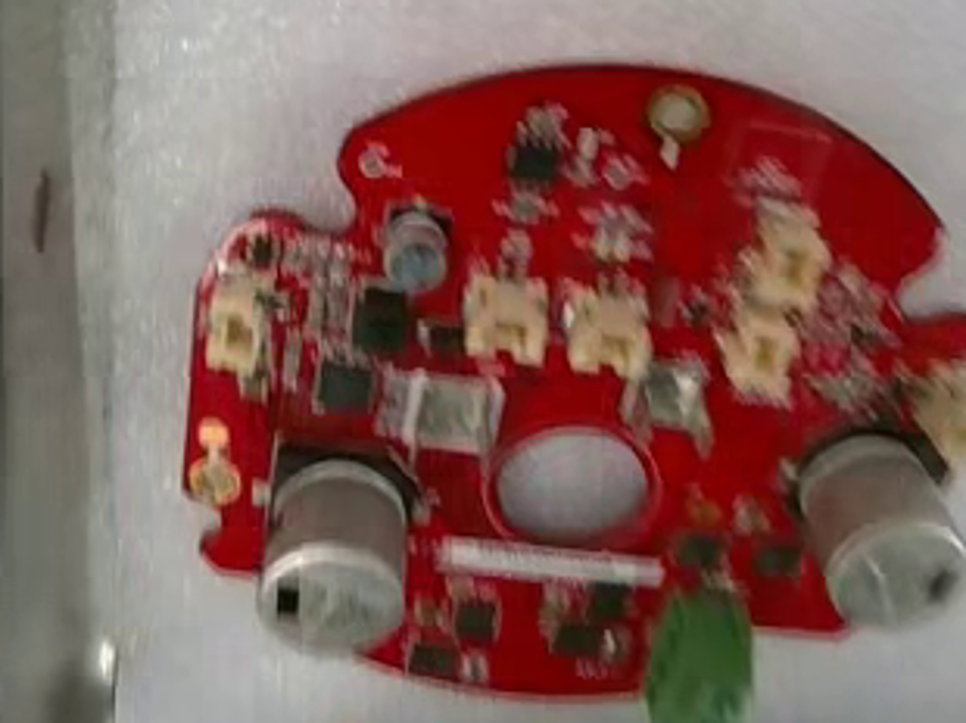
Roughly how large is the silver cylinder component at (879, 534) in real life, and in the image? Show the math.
True size: about 2.1 cm
Opposite edges: (835, 446), (921, 619)
Apparent size = sqrt((921 - 835)^2 + (619 - 446)^2) = 193 px
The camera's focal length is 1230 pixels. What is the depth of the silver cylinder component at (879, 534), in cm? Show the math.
Depth = focal length * true size / apparent size = 1230 * 2.1 / 193 = 13.4 cm
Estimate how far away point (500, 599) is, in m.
0.156
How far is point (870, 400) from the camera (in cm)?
14.2
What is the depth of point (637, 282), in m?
0.132
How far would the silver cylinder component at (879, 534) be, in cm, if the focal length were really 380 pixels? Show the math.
Depth = focal length * true size / apparent size = 380 * 2.1 / 193 = 4.1 cm
